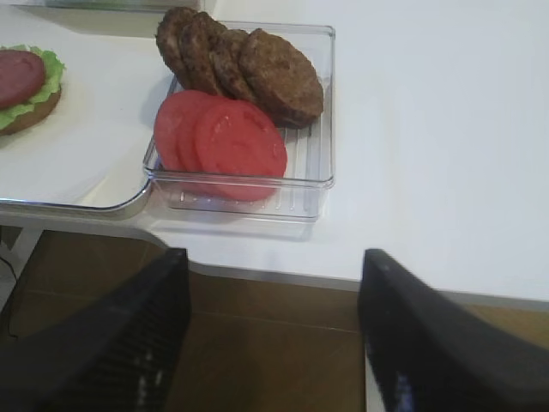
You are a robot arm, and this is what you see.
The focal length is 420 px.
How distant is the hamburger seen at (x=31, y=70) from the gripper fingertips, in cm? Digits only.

36.2

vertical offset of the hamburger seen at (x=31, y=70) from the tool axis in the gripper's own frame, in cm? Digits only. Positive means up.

3.1

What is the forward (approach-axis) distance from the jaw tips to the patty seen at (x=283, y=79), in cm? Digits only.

27.1

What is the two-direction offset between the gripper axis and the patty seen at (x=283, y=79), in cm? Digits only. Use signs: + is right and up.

(0.8, 2.6)

